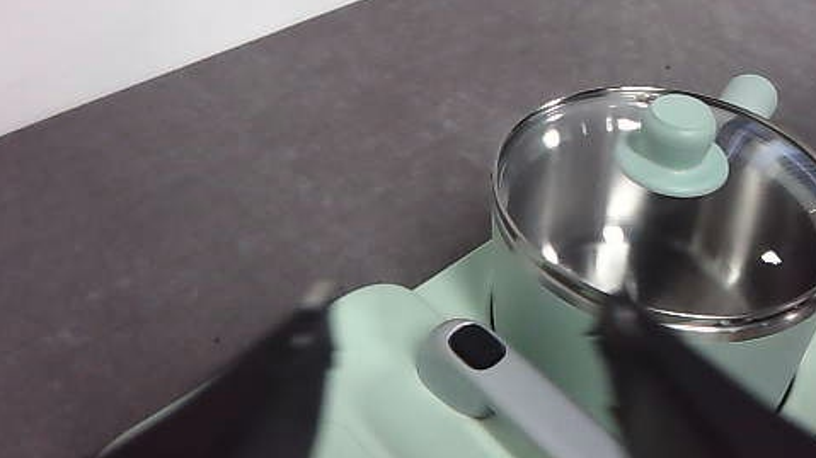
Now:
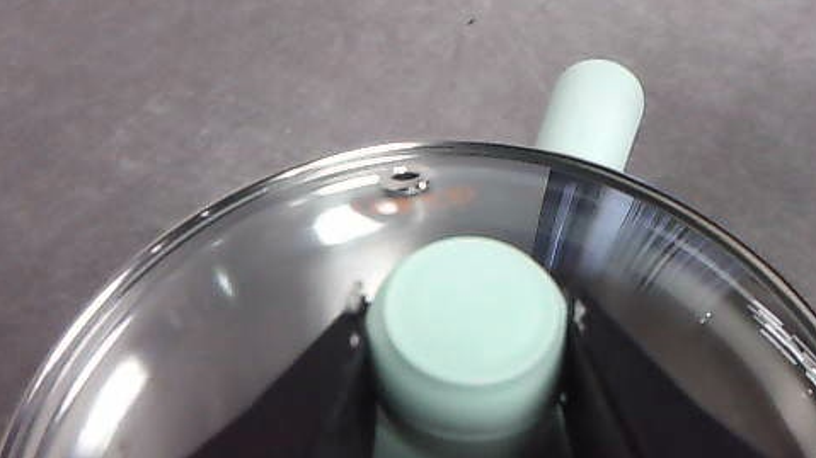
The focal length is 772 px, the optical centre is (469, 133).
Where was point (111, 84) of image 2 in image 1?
[436, 79]
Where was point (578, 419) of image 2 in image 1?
on the gripper
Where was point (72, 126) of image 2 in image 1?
[416, 99]
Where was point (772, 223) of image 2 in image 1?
out of view
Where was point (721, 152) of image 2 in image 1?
out of view
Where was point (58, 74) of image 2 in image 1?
[405, 70]
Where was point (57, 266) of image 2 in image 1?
[413, 168]
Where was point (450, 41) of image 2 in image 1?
[652, 78]
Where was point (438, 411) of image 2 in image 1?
[666, 132]
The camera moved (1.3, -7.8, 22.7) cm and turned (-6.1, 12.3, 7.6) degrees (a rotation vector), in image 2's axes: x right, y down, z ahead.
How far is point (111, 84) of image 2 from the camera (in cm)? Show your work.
In image 1: (436, 79)
Lens distortion: small
Without the rotation = (436, 79) rotated by (6.1, -12.3, -7.6) degrees = (252, 9)
Parallax in x = 252 - 111 = 141 px
Pixels from centre = 252 - 469 = -217 px
Depth = (focal length * move right - pixels from centre * move ahead) / parallax = (772 * 1.3 - (-217) * 22.7) / 141 = (1003.6 - (-4925.9)) / 141 = 5929.5 / 141 = 42.1 cm
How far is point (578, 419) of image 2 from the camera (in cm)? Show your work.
In image 1: it moves with the camera, so can't triangulate
Depth: about 9.7 cm
